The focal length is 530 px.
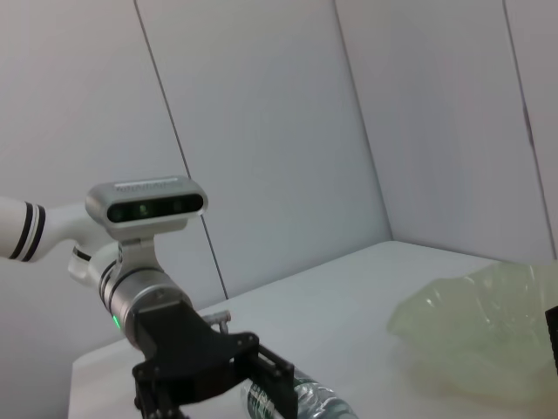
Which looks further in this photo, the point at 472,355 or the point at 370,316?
the point at 370,316

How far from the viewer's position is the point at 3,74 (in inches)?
30.60

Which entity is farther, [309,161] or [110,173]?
[309,161]

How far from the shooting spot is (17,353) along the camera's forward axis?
805 millimetres

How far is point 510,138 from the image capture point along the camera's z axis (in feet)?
2.164

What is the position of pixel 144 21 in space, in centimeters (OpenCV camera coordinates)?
(-22.2, -29.9, 84.0)

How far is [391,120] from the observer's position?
2.910 ft

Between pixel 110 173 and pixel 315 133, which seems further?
pixel 315 133

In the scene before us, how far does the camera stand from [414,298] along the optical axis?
0.546 metres

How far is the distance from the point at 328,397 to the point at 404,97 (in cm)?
56.5

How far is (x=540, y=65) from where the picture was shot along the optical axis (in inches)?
23.03

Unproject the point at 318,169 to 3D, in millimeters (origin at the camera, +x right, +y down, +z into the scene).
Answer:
(62, -75, 962)

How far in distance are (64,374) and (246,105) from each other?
52.1 centimetres

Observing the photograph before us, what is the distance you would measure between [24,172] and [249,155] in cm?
35.0

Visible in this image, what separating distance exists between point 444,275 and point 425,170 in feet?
0.596

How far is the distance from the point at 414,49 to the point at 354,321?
0.403m

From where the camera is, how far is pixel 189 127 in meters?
0.877

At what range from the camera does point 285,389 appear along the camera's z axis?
0.334 m

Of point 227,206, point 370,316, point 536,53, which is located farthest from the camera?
point 227,206

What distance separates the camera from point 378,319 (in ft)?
2.170

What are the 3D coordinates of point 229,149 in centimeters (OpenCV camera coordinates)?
(-9.4, -10.5, 90.3)

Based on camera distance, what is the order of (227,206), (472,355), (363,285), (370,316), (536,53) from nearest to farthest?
1. (472,355)
2. (536,53)
3. (370,316)
4. (363,285)
5. (227,206)

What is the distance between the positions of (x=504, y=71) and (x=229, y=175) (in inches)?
18.12
